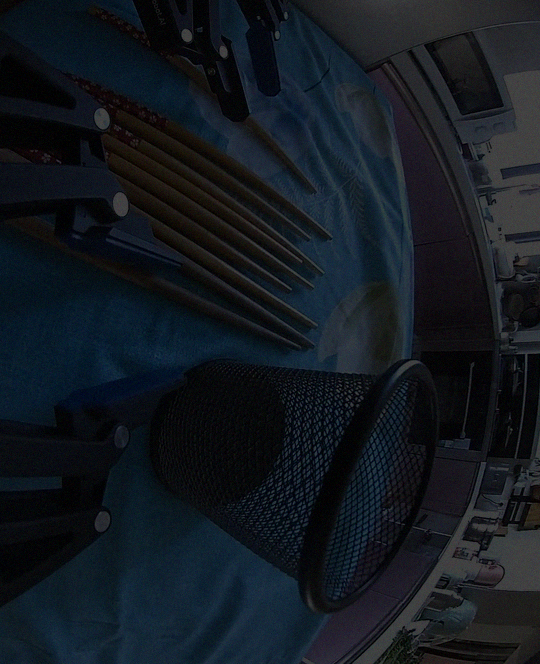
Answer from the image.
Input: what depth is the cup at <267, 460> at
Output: 3.1 inches
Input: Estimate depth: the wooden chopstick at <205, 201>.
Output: 5.4 inches
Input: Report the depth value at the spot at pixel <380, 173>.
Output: 11.2 inches
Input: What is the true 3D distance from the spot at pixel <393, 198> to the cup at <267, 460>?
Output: 12.4 inches
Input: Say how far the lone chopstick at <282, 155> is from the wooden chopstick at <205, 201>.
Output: 3.3 inches
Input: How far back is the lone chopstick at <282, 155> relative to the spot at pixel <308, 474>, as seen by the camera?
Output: 4.5 inches
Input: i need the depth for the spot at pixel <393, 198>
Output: 11.4 inches
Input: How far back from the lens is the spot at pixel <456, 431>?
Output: 71.7 inches
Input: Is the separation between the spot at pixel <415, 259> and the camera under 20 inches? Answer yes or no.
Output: No
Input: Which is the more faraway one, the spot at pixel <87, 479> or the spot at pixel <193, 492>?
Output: The spot at pixel <193, 492>
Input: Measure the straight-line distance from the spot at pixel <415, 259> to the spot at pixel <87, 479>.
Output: 52.8 inches
